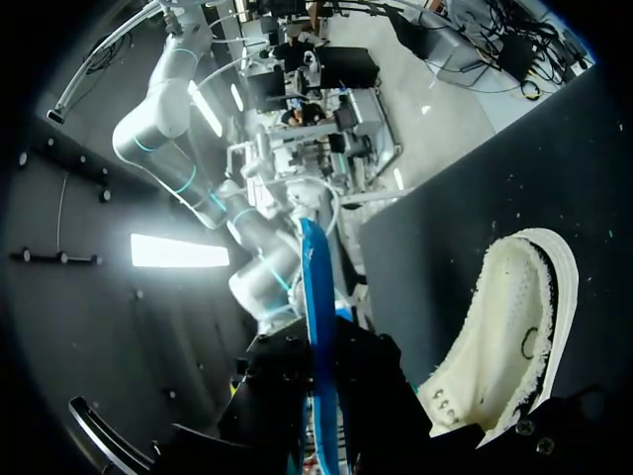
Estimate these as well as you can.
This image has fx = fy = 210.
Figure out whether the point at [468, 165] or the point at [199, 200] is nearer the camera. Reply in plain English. Of the two, the point at [199, 200] and the point at [468, 165], the one nearest the camera is the point at [468, 165].
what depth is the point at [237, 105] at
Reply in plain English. Looking through the camera, the point at [237, 105] is about 4.52 m away.
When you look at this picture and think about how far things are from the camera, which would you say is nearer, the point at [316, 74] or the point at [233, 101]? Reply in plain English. Of the point at [316, 74] and the point at [233, 101], the shallower in depth is the point at [316, 74].
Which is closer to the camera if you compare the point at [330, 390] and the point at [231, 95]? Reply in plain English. Comparing how far the point at [330, 390] and the point at [231, 95] are from the camera, the nearer is the point at [330, 390].
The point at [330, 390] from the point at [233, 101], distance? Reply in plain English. A straight line from the point at [330, 390] to the point at [233, 101] would be 6.33 m long.
